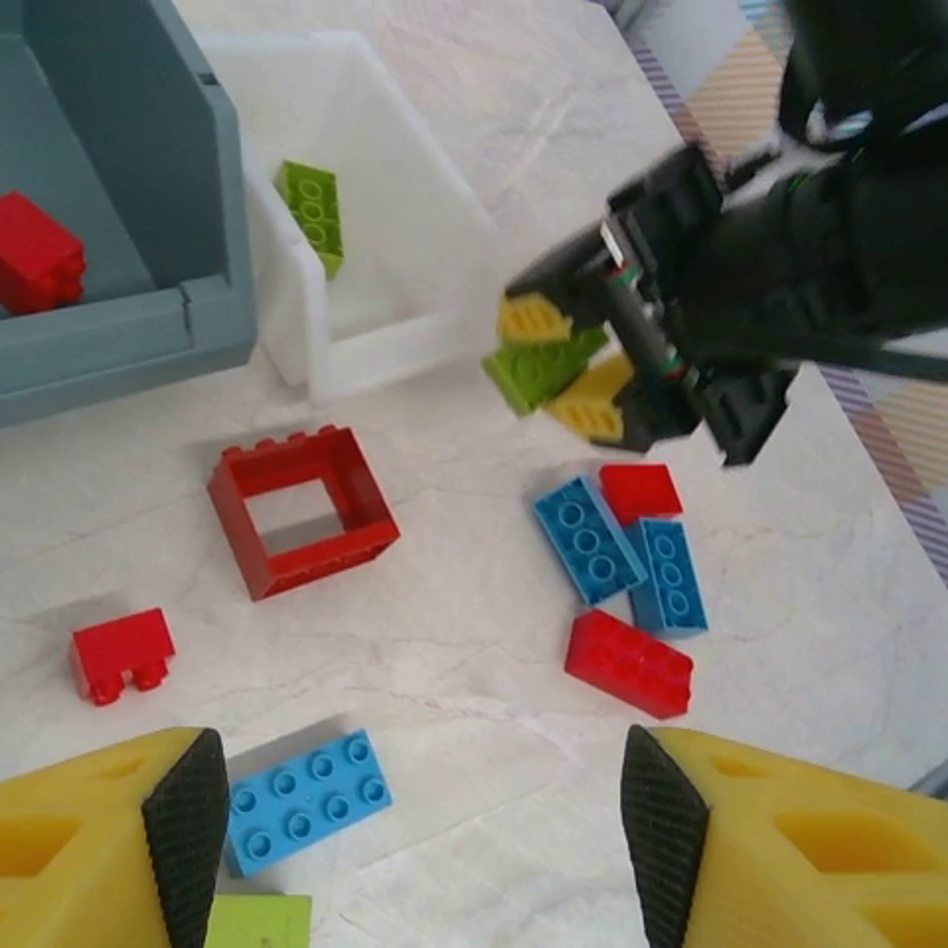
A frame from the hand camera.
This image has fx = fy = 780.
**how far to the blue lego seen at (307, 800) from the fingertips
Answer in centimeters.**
22 centimeters

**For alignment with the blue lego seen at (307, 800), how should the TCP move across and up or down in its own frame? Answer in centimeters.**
Left: 4 centimeters; down: 16 centimeters

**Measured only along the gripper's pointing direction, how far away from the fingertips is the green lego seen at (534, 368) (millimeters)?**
255 millimeters

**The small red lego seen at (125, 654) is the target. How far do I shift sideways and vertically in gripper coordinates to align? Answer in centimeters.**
Left: 10 centimeters; down: 10 centimeters

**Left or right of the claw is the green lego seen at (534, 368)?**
Right

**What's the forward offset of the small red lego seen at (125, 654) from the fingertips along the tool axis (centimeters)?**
15 centimeters

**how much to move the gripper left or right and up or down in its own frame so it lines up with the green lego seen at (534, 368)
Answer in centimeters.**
Right: 5 centimeters; down: 3 centimeters

